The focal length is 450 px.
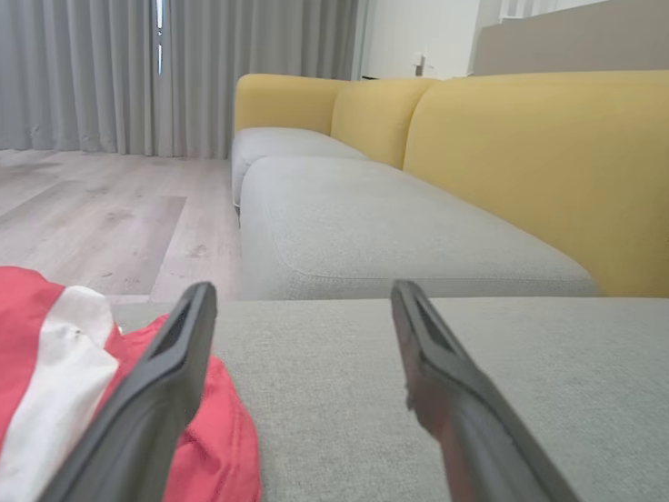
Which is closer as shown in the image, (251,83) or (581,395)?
(581,395)

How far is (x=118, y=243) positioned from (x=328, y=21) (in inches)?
103.08

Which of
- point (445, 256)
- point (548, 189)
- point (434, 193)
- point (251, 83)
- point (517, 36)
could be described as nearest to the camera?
point (445, 256)

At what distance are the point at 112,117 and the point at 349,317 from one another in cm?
347.6

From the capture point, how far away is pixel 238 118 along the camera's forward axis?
275.9cm

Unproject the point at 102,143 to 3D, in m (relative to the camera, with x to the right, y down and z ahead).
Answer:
(-1.784, -0.831, 3.301)

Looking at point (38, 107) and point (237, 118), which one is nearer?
point (237, 118)

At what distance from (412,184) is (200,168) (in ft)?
7.005

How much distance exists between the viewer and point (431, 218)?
868mm

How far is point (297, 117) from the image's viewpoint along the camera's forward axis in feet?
8.993

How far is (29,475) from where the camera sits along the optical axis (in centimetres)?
16.3

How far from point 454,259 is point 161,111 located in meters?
3.204

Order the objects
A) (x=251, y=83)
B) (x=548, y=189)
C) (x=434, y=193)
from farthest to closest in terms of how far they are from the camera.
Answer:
1. (x=251, y=83)
2. (x=434, y=193)
3. (x=548, y=189)

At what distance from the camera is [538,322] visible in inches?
18.70

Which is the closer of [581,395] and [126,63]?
[581,395]

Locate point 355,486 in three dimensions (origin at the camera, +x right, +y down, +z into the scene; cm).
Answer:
(1.2, 12.8, 23.9)

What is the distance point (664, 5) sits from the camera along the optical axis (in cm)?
107.4

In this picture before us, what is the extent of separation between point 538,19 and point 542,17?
0.70 inches

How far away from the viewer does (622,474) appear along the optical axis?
10.67 inches

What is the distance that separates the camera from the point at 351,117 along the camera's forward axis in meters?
2.355

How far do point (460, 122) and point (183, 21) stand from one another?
2.690 m

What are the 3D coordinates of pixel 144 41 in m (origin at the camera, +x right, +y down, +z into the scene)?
(-1.389, -1.534, 3.159)

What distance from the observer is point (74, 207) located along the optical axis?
1925mm
